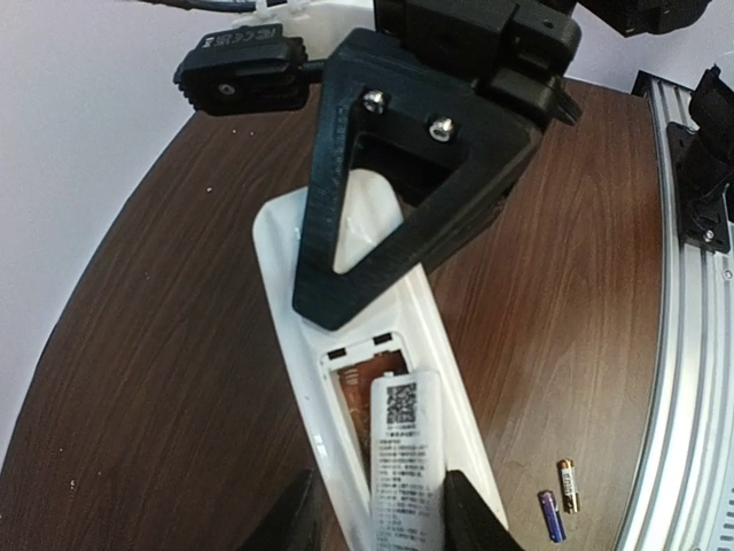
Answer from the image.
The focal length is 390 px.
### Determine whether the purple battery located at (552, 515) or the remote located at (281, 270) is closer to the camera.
Should be the remote.

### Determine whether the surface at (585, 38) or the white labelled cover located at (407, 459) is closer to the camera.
Should be the white labelled cover located at (407, 459).

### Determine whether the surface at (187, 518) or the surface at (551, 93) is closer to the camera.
Should be the surface at (551, 93).

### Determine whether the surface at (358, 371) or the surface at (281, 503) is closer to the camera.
Should be the surface at (281, 503).

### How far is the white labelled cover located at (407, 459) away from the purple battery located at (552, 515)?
Estimated: 23.3 cm.

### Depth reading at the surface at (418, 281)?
Depth: 11.1 cm.

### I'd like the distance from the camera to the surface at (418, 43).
Its depth is about 9.2 cm.

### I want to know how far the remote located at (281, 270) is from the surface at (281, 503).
It comes to 6.7 cm.

